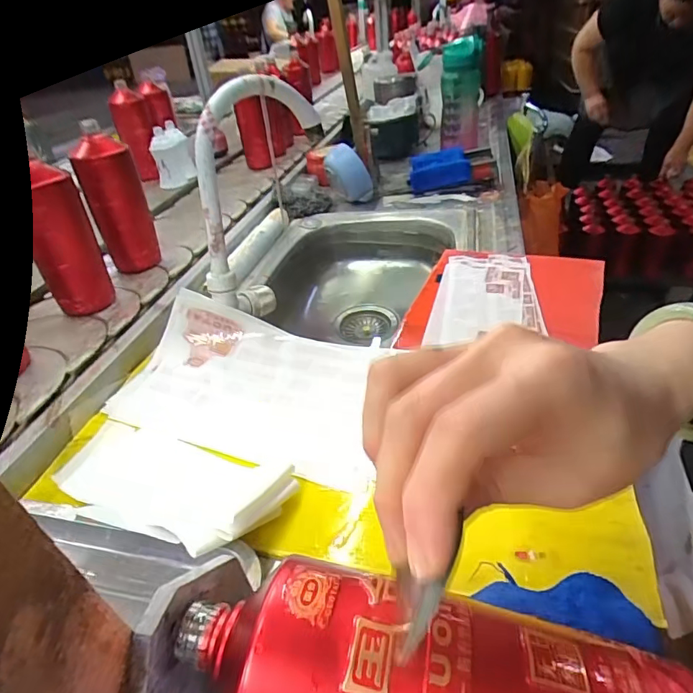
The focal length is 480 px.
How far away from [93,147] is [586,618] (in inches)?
30.17

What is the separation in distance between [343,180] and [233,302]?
1.627 ft

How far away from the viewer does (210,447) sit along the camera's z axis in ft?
1.51

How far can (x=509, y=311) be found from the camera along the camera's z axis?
1.901ft

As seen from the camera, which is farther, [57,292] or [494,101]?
[494,101]

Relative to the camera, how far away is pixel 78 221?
2.009 feet

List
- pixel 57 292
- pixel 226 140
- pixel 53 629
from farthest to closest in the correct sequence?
1. pixel 226 140
2. pixel 57 292
3. pixel 53 629

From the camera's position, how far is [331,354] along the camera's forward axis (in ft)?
1.76

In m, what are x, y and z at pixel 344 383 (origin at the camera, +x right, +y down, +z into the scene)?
(-0.002, 0.039, 0.502)

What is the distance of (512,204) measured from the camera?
851 millimetres

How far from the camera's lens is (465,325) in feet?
1.83

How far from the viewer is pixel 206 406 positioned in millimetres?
506

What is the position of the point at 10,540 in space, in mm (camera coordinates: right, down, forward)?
(-103, 59, 146)

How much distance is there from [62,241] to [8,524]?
55.7cm

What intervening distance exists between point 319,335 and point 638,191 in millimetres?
1993

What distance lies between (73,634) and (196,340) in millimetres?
429

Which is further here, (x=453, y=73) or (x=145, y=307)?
(x=453, y=73)

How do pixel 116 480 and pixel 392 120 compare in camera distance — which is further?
pixel 392 120

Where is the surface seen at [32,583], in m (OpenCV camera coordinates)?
(-0.102, 0.077, 0.155)

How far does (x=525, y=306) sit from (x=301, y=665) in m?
0.49

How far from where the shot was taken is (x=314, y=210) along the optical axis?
3.107 feet

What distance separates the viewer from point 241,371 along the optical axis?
54.9 cm

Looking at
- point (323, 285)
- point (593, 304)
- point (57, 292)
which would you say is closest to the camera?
point (593, 304)
